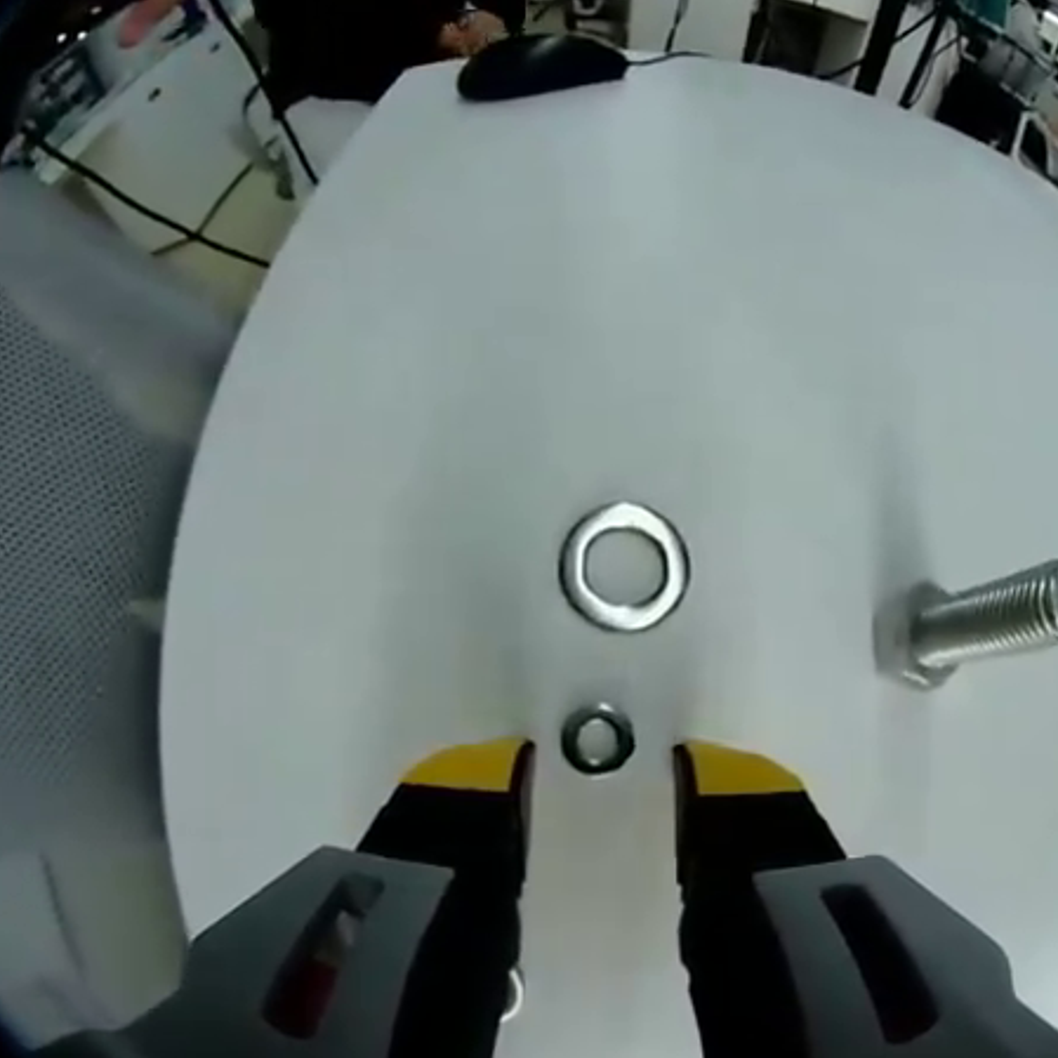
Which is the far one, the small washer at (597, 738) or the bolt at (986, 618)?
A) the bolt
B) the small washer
B) the small washer

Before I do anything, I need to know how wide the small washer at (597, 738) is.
1.9 cm

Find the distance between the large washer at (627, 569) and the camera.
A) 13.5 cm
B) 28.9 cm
A) 13.5 cm

